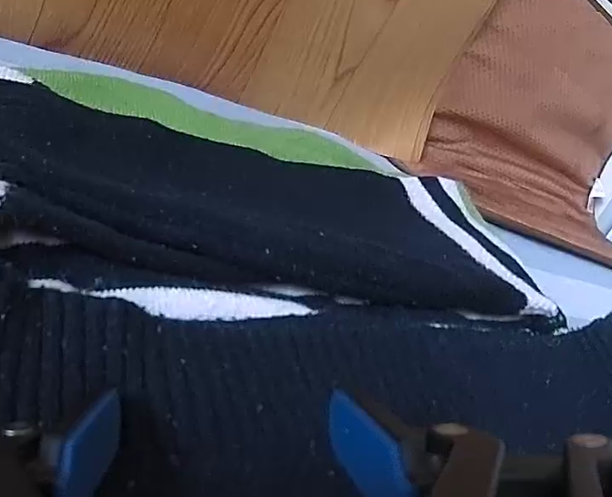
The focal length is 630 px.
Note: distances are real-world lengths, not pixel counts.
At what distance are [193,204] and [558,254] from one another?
419 mm

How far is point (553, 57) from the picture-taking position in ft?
1.99

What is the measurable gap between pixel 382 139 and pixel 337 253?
1.088 ft

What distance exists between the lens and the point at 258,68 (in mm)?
491

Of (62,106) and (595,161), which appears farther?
(595,161)

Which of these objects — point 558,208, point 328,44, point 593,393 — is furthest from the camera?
point 558,208

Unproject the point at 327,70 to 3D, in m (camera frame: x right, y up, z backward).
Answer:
(0.020, 0.149, -0.518)

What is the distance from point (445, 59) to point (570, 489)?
520 mm

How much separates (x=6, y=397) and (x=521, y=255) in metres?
0.43

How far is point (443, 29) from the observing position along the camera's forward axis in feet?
1.73

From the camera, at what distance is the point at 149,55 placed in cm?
44.4

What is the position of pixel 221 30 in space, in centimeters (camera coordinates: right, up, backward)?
(-6.2, 16.5, -45.8)

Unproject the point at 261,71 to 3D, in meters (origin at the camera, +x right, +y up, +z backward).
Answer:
(-0.034, 0.142, -0.493)

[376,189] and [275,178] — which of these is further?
[376,189]

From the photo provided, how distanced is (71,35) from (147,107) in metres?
0.13

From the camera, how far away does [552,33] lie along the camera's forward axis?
58.5 cm

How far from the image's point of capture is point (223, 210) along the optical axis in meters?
0.25

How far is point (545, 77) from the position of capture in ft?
2.02

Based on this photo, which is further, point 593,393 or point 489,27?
point 489,27

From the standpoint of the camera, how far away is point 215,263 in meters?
0.23

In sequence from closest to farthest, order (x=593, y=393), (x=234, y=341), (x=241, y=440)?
1. (x=241, y=440)
2. (x=234, y=341)
3. (x=593, y=393)

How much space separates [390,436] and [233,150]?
221mm

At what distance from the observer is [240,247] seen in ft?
0.77
